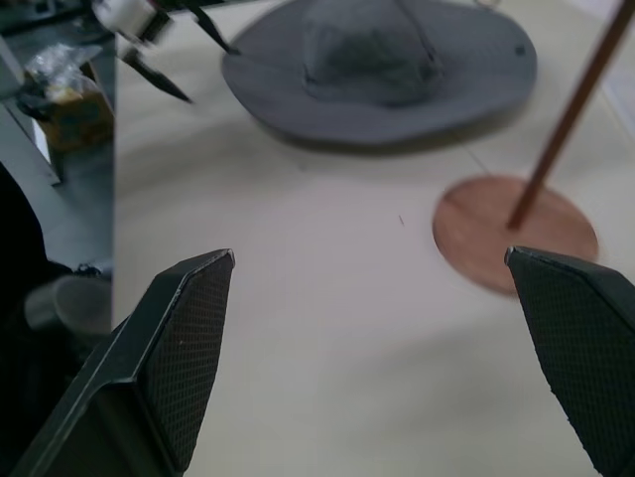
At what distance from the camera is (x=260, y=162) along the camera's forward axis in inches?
15.68

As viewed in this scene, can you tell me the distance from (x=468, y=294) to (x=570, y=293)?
0.721 ft

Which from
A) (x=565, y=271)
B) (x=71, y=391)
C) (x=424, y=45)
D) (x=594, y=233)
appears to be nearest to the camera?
(x=71, y=391)

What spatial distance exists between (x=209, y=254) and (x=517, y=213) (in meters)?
0.279

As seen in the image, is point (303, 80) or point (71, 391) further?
point (303, 80)

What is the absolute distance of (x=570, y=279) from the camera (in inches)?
3.06

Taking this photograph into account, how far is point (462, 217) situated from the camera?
325 millimetres

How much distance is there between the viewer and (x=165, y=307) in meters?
0.068

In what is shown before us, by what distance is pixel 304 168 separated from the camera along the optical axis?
388 mm

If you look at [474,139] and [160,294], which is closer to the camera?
[160,294]

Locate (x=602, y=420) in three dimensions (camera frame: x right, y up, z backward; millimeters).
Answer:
(52, -33, -69)

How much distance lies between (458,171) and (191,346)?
355 mm

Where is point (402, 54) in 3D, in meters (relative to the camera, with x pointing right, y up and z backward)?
(0.095, 0.195, -0.412)

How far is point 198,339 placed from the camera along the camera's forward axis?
7.6 centimetres

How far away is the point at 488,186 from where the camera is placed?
13.57 inches

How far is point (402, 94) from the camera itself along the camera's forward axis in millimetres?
425

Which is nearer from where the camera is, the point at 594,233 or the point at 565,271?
the point at 565,271

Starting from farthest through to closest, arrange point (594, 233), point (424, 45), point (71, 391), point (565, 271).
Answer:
point (424, 45)
point (594, 233)
point (565, 271)
point (71, 391)

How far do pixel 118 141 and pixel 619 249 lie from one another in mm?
493

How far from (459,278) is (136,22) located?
358mm

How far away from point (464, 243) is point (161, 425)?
0.937 ft

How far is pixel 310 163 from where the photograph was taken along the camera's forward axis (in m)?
0.393

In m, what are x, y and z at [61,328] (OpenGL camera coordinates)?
(-0.265, -0.095, -0.409)
